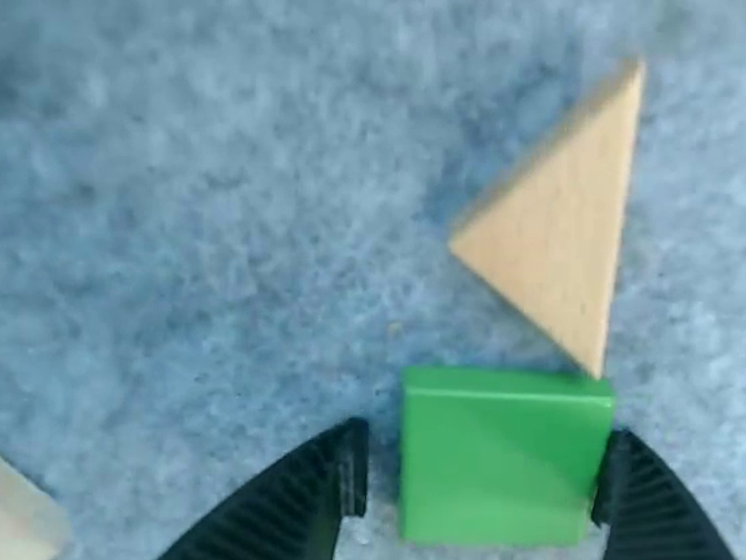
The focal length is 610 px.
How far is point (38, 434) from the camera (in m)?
0.11
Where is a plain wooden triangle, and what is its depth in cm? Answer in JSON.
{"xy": [563, 236], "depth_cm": 7.9}
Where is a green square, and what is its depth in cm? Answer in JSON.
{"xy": [502, 455], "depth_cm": 10.4}
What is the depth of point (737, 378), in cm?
10.1
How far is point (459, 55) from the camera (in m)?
0.08
